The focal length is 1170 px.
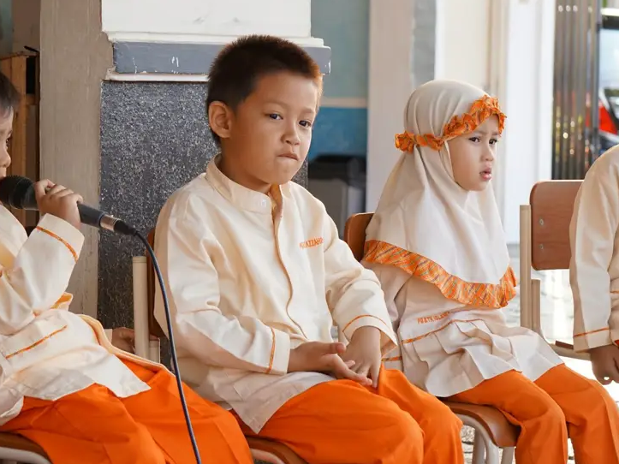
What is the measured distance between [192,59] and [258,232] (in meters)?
0.55

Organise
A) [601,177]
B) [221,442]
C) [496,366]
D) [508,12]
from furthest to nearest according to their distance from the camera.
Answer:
[508,12], [601,177], [496,366], [221,442]

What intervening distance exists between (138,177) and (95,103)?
7.0 inches

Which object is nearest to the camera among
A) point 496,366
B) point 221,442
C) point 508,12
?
point 221,442

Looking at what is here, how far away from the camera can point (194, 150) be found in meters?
2.51

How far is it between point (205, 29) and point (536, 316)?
3.06 ft

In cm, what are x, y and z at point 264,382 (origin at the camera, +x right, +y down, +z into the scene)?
(-7, 25, 195)

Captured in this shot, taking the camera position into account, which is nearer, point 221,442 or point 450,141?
point 221,442

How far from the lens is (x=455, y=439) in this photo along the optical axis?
1.94 meters

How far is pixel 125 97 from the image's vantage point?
7.84 feet

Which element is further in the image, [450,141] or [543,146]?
[543,146]

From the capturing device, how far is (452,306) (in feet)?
7.54

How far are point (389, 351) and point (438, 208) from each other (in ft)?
1.00

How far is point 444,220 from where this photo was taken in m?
2.33

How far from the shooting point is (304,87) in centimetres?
208

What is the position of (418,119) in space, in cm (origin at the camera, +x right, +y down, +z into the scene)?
(22, -23, 240)

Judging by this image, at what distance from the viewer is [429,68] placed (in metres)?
5.02

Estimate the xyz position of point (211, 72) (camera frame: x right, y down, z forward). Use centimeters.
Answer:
(-18, -30, 217)

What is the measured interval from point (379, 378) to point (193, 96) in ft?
2.62

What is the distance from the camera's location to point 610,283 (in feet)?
8.37

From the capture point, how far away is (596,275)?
2.48 m

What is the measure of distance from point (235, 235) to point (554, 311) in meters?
3.66

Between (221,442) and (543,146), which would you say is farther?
(543,146)
